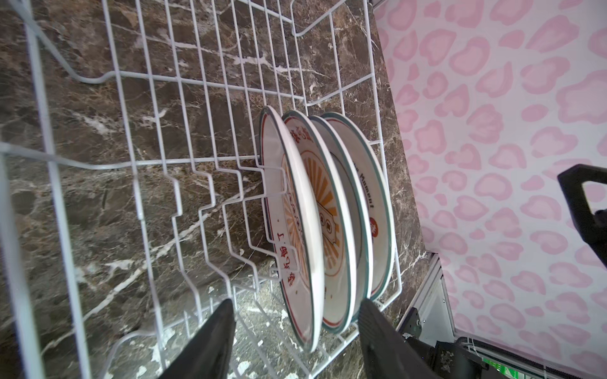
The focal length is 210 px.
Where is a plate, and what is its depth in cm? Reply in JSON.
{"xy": [355, 141], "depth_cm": 17.4}
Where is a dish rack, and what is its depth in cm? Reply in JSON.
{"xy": [313, 361], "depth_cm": 34.1}
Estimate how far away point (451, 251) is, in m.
0.668
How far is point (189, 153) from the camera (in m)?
0.233
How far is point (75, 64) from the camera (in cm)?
19.2
